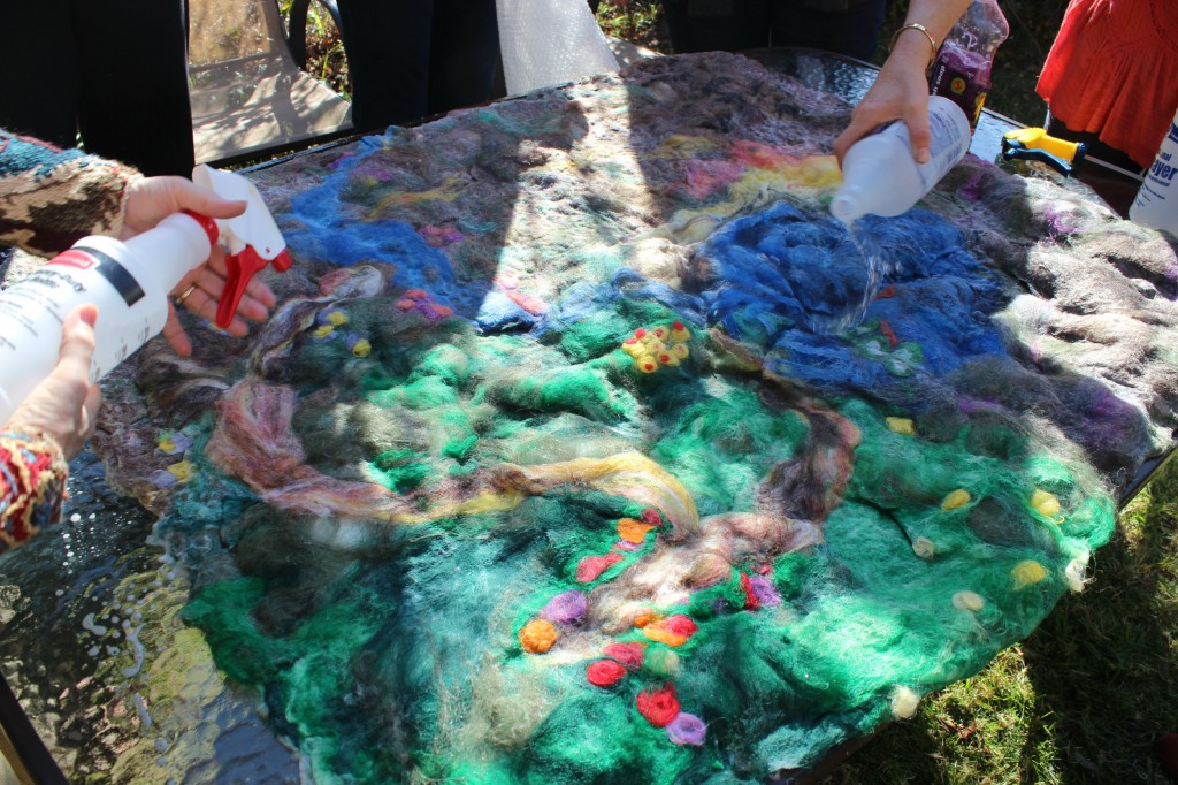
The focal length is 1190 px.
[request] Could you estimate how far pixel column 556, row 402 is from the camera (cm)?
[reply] 95.5 centimeters.
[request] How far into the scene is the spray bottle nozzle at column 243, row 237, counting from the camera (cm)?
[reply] 89.0 centimeters.
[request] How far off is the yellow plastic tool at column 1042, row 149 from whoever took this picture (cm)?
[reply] 134.1 centimeters.
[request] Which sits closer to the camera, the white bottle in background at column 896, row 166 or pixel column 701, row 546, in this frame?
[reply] Pixel column 701, row 546.
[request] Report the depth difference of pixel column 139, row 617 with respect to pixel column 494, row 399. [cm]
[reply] -14.9 centimeters.
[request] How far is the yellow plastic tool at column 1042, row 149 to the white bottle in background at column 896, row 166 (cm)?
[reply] 37.8 centimeters.
